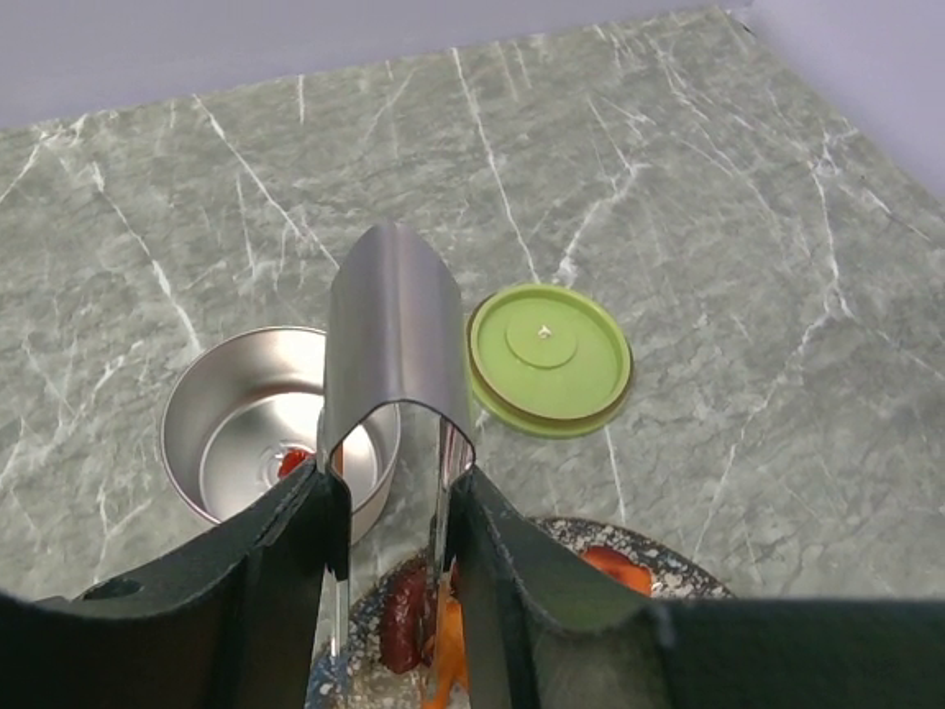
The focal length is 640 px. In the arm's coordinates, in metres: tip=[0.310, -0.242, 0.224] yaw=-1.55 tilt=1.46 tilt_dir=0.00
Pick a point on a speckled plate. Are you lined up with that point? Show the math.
Speckled plate: at (384, 698)
Going straight down, the gripper lands at: (355, 647)
Offset right in the image ≈ 0.016 m
Offset up in the image ≈ -0.020 m
Image right, in the arm's axes = (cos(yaw), sin(yaw)) = (cos(-1.55), sin(-1.55)) = (0.021, -1.000)
Image up, in the arm's axes = (-sin(yaw), cos(yaw)) = (1.000, 0.021)
Move = offset right × image right + offset up × image up = 0.016 × (0.021, -1.000) + (-0.020) × (1.000, 0.021) = (-0.020, -0.016) m
New position = tip + move = (0.310, -0.242) + (-0.020, -0.016) = (0.290, -0.258) m
Distance to move = √((-0.020)² + (-0.016)²) = 0.026 m
Lined up (within 0.02 m)? 0.026 ≥ 0.02, so no
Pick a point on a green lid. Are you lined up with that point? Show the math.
Green lid: at (548, 352)
Going straight down, the gripper lands at: (355, 647)
Offset right in the image ≈ 0.114 m
Offset up in the image ≈ 0.186 m
Image right, in the arm's axes = (cos(yaw), sin(yaw)) = (cos(-1.55), sin(-1.55)) = (0.021, -1.000)
Image up, in the arm's axes = (-sin(yaw), cos(yaw)) = (1.000, 0.021)
Move = offset right × image right + offset up × image up = 0.114 × (0.021, -1.000) + 0.186 × (1.000, 0.021) = (0.188, -0.110) m
New position = tip + move = (0.310, -0.242) + (0.188, -0.110) = (0.498, -0.352) m
Distance to move = √(0.188² + (-0.110)²) = 0.218 m
Lined up (within 0.02 m)? 0.218 ≥ 0.02, so no
